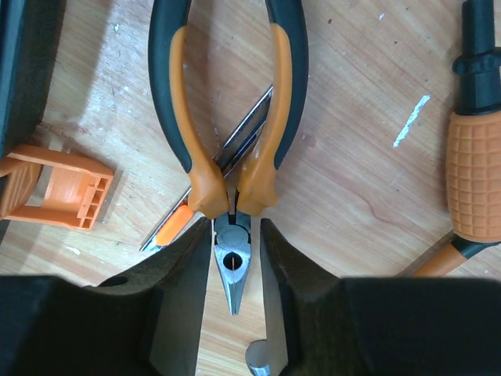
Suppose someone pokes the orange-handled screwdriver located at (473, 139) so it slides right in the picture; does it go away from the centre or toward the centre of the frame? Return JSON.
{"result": "away from the centre"}
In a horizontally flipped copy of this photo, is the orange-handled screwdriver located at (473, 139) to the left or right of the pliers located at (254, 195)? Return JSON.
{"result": "left"}
